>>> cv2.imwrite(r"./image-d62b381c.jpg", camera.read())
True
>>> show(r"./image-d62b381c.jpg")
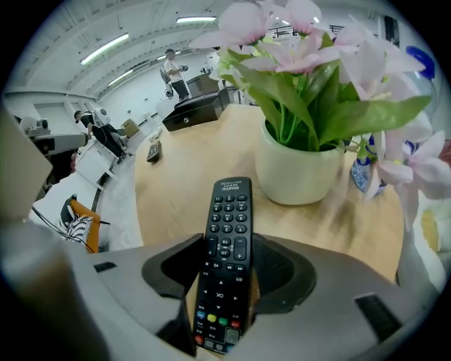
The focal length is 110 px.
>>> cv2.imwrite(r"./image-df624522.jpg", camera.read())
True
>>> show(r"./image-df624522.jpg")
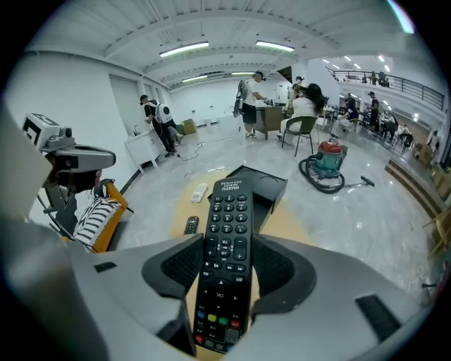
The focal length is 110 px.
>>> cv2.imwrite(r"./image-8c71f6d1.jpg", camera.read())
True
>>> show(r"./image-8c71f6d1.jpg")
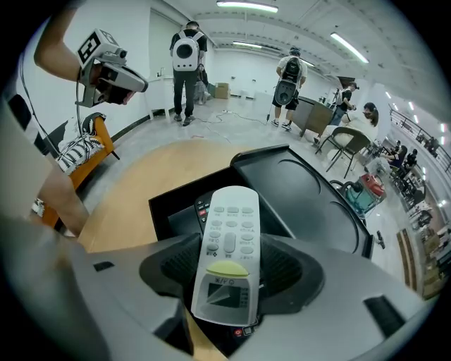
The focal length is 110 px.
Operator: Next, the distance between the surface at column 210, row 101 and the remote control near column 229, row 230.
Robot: 4343 mm
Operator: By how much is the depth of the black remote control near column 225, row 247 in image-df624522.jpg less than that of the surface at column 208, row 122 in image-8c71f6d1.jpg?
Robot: 1601 mm
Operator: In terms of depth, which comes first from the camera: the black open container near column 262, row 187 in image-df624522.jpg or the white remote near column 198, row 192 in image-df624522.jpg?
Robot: The black open container
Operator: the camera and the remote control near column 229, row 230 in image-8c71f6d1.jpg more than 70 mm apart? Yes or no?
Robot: Yes
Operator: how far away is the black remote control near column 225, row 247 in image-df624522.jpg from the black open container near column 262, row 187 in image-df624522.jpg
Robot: 361 mm
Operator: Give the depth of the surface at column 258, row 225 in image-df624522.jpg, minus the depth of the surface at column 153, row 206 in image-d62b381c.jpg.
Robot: 129 mm
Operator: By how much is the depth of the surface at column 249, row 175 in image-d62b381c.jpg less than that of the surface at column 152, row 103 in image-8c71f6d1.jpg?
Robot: 1351 mm
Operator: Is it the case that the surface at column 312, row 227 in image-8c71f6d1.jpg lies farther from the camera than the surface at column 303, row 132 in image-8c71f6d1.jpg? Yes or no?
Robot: No
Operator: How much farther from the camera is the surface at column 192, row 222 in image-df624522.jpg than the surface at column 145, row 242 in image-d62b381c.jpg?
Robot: 258 mm
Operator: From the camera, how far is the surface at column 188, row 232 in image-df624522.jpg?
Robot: 362 mm
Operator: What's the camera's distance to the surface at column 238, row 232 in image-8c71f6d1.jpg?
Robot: 90 mm
